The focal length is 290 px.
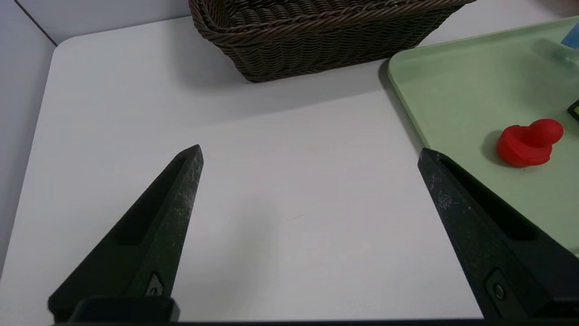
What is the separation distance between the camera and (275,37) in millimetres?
269

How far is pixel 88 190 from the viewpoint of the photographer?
0.993ft

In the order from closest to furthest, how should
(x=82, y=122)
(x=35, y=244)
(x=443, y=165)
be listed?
1. (x=443, y=165)
2. (x=35, y=244)
3. (x=82, y=122)

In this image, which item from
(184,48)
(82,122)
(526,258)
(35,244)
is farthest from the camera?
(184,48)

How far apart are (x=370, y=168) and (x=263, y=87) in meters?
0.163

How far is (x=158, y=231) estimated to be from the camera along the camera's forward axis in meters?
0.078

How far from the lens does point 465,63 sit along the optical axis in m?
0.362

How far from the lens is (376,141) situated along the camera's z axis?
31.5 cm

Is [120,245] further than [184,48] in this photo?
No

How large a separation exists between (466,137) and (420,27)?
131mm

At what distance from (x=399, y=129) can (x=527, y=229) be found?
256mm

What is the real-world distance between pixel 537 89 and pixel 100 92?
53.2cm

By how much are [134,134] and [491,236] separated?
1.151 ft

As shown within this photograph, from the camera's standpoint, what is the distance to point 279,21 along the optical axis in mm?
266

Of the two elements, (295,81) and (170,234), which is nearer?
(170,234)

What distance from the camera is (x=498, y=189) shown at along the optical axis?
28.1cm

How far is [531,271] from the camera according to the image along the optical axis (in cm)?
6.5

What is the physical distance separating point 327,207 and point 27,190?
0.315 m

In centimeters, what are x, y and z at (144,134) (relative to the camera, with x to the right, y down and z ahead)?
(-16.6, -3.5, 33.4)

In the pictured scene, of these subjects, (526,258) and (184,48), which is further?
(184,48)

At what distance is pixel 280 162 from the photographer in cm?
30.8

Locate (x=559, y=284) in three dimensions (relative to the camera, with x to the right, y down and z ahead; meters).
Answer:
(0.059, 0.026, 0.063)

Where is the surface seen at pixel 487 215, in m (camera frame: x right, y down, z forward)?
(0.057, 0.015, 0.084)
